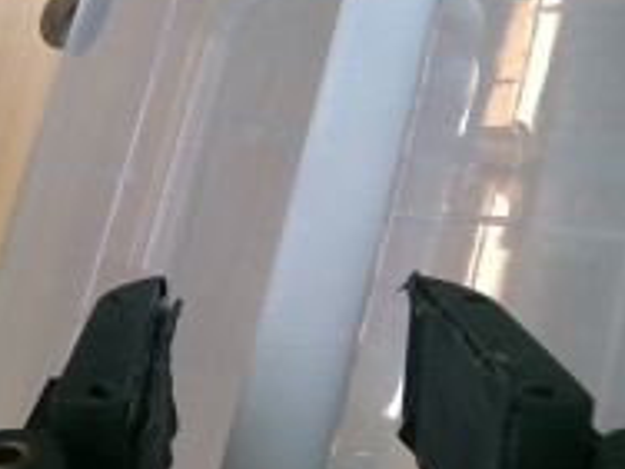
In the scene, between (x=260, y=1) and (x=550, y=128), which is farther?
(x=260, y=1)

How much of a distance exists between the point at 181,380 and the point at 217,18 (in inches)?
7.74

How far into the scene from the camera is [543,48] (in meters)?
0.331

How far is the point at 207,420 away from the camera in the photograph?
0.329 metres

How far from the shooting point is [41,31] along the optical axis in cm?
44.6

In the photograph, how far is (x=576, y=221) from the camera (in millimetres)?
304

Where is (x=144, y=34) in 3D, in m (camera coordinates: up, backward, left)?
(0.114, -0.414, 0.097)

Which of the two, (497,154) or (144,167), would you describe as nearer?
(497,154)

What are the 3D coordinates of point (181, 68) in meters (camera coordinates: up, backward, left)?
(0.091, -0.397, 0.073)

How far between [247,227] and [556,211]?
0.138 metres

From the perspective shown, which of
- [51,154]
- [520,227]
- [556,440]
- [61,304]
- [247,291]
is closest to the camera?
[556,440]

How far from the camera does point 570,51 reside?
0.326m

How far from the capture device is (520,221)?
1.022 feet

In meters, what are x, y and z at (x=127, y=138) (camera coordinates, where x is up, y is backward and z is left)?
(0.053, -0.396, 0.103)

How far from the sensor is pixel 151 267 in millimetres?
366

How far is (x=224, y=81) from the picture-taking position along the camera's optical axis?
0.385 m

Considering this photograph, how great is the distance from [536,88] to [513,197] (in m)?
0.049

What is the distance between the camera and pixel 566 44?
1.077 ft

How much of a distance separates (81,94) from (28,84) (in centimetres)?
4.6

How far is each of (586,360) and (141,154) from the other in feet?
0.790

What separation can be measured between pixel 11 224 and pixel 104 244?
0.071 m

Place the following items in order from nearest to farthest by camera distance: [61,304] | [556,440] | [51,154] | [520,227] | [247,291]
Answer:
[556,440], [520,227], [247,291], [61,304], [51,154]

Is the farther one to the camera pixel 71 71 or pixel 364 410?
pixel 71 71
